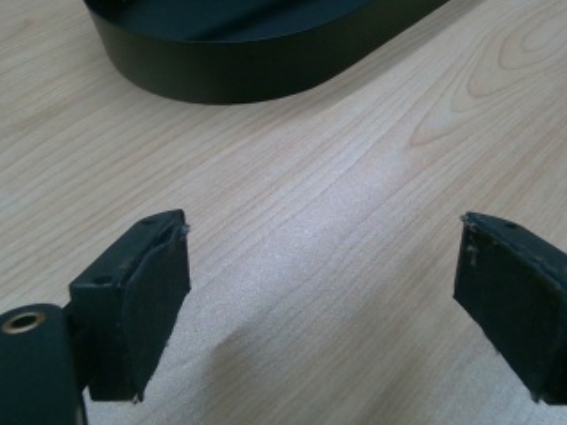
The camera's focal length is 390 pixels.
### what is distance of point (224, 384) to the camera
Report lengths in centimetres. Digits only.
10.9

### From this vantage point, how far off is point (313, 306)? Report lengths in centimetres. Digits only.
12.1

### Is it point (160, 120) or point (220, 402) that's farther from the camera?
point (160, 120)

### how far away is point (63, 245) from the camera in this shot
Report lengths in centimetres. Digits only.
13.7

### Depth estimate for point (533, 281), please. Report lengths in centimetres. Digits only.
7.0

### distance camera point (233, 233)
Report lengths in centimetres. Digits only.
13.8

